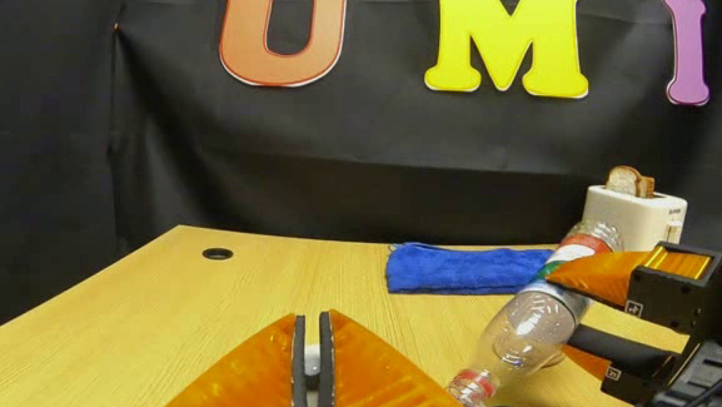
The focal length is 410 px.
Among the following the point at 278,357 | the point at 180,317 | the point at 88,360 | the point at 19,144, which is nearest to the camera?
the point at 278,357

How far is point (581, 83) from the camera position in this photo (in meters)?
0.68

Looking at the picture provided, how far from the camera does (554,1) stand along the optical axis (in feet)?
2.17

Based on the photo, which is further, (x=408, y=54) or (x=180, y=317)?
(x=408, y=54)

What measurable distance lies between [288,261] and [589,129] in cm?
63.8

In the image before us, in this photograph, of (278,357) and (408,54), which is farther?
(408,54)

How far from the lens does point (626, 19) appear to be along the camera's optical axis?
64.1cm

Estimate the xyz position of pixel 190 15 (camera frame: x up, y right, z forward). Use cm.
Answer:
(47.4, -37.8, 74.6)

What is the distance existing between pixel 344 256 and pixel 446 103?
37.3cm

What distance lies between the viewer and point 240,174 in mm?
788

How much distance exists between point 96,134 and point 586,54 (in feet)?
3.52

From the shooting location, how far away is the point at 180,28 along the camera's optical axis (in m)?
0.74

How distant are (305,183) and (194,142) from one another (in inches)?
10.31

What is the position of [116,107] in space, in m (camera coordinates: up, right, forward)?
(0.238, -0.557, 0.767)

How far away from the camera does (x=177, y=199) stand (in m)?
0.83

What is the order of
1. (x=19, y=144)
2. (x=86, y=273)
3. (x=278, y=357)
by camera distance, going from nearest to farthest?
(x=278, y=357) < (x=19, y=144) < (x=86, y=273)

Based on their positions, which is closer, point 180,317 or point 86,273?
point 180,317

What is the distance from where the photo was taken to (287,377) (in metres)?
0.11

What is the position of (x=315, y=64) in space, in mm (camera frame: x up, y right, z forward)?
(313, -86, 747)

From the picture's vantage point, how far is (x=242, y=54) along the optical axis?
75.5 cm

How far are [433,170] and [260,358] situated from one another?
661mm

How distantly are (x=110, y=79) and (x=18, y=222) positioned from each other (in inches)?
16.94

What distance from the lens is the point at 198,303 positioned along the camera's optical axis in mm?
458
